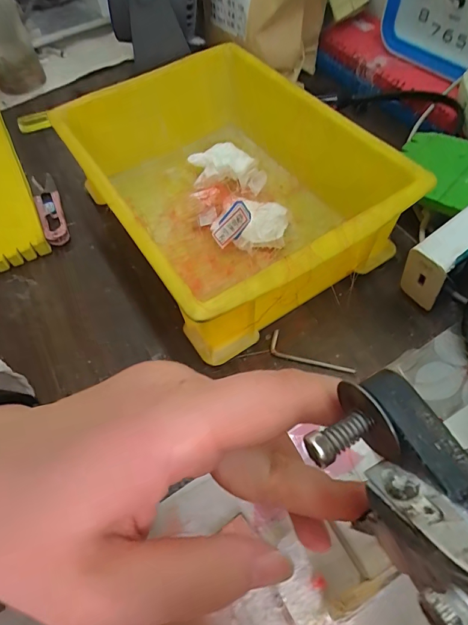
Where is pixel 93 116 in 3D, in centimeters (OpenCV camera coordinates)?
(-11.2, -15.5, 30.2)

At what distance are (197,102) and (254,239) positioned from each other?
15.8 centimetres

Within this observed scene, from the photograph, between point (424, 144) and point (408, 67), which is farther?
point (408, 67)

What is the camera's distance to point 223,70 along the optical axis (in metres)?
0.347

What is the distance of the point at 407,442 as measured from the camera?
9.7 centimetres

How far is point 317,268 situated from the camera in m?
0.215

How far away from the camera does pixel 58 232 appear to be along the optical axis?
0.325 metres

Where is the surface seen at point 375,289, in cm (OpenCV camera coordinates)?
(10.5, -1.7, 28.4)

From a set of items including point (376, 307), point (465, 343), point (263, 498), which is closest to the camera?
point (263, 498)

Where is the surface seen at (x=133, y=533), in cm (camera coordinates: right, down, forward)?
(-3.0, 6.6, 11.4)

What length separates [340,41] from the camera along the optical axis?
0.423 meters

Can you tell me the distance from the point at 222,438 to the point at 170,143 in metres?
0.332

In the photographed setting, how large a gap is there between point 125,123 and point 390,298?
259mm

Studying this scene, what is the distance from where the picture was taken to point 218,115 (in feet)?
1.253

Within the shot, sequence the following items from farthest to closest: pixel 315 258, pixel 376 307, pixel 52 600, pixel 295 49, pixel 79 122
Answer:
pixel 295 49 > pixel 79 122 > pixel 376 307 > pixel 315 258 > pixel 52 600

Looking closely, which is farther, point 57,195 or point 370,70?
point 370,70

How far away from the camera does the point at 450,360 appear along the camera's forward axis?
25.0 centimetres

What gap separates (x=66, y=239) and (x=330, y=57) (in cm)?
34.9

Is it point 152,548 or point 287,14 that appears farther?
point 287,14

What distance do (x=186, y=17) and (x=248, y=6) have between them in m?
0.065

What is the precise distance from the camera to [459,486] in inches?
3.62

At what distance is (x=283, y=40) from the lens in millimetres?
377

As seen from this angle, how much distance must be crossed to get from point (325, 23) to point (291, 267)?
376 mm
